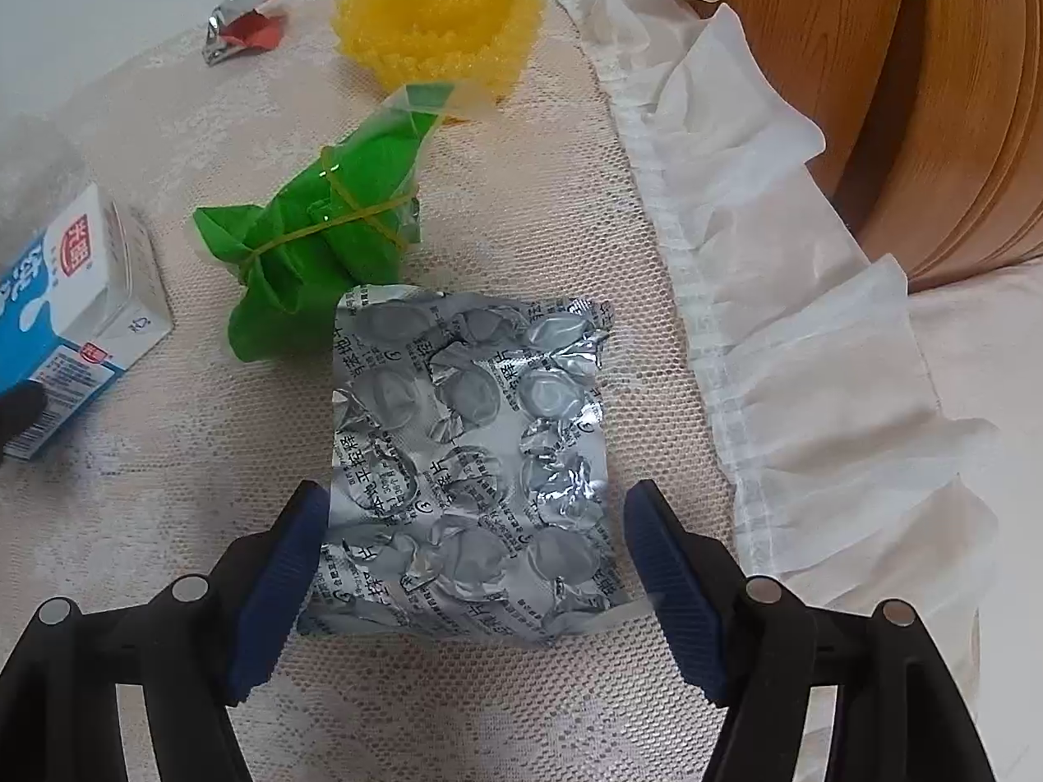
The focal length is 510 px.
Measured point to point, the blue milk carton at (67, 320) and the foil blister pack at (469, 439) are 138 mm apart.
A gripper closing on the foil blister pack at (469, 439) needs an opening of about 67 mm.
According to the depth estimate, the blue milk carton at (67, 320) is 128 mm from the camera.
